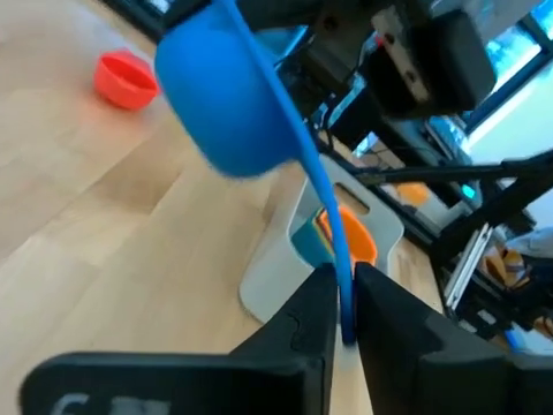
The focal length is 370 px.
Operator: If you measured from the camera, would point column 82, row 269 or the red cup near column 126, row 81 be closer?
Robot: Point column 82, row 269
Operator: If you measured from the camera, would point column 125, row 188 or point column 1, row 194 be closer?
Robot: Point column 1, row 194
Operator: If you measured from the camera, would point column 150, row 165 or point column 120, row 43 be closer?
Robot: Point column 150, row 165
